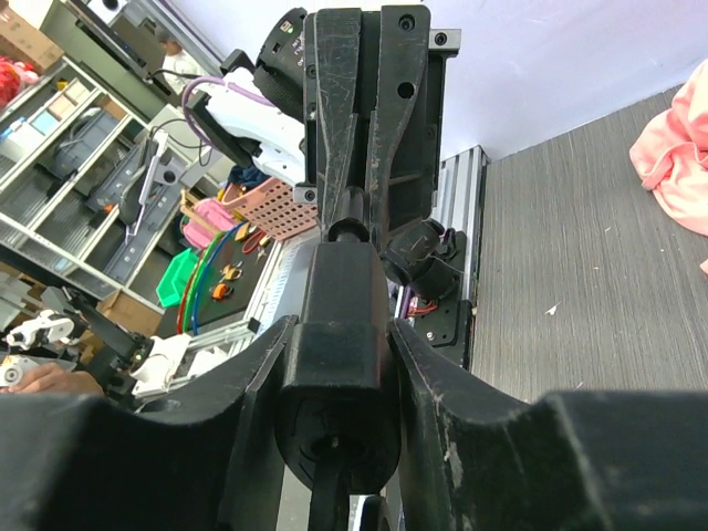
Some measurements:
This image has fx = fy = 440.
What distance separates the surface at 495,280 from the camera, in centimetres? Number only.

59.4

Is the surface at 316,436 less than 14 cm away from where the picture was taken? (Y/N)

Y

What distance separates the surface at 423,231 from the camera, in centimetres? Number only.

55.8

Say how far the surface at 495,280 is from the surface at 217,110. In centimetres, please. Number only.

41.1

